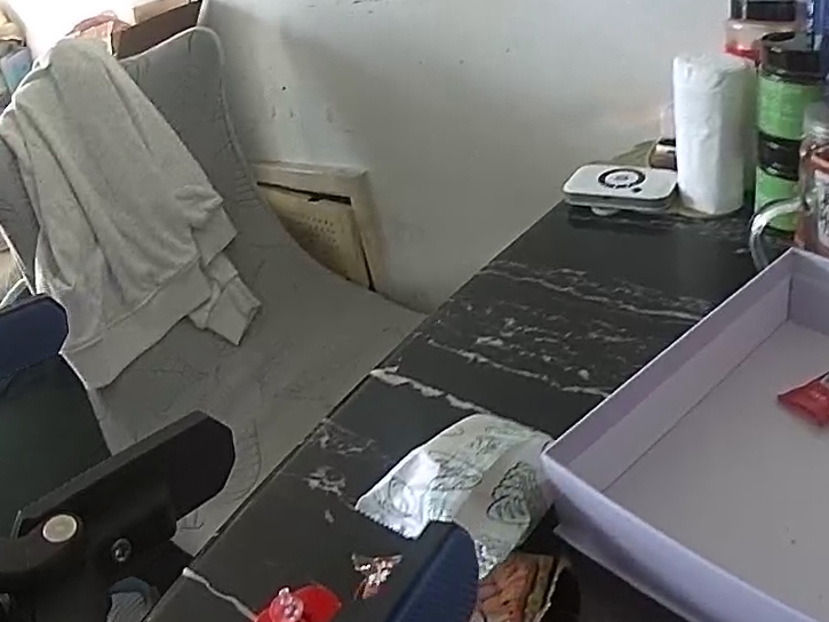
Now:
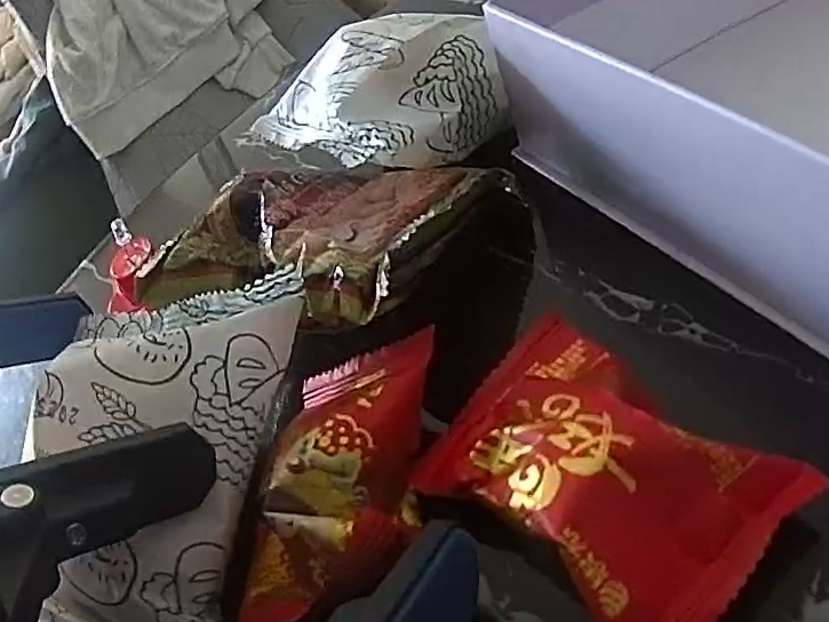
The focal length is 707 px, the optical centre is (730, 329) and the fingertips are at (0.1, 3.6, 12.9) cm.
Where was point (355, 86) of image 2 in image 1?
[456, 505]
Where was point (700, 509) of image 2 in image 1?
out of view
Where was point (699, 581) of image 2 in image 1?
out of view
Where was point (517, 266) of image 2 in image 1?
[573, 618]
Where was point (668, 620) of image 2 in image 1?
out of view
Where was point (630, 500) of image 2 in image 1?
out of view
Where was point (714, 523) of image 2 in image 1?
out of view
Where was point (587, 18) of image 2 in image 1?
[596, 447]
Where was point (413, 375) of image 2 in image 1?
out of view
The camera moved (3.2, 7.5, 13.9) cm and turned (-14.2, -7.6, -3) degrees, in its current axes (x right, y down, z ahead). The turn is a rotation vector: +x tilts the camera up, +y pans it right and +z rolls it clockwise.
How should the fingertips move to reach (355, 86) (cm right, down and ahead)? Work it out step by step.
In image 1: (456, 505)
Lens distortion: too large to triangulate
Estimated depth: about 19.2 cm
Right of the camera: about -11.9 cm
Down from the camera: about -7.7 cm
Offset = (right, down, depth) - fingertips = (-11.9, -7.7, 19.2) - (0.1, 3.6, 12.9) = (-12.0, -11.3, 6.3) cm
Between the fingers? no
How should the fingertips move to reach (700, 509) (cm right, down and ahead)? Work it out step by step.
In image 1: out of view, so can't triangulate
Estimated depth: about 13.4 cm
Right of the camera = (x - centre x) * depth / focal length = (700 - 730) * 13.4 / 707 = -0.6 cm
Down from the camera = (y - centre y) * depth / focal length = (509 - 329) * 13.4 / 707 = 3.4 cm
Offset = (right, down, depth) - fingertips = (-0.6, 3.4, 13.4) - (0.1, 3.6, 12.9) = (-0.7, -0.2, 0.5) cm
Between the fingers? maybe
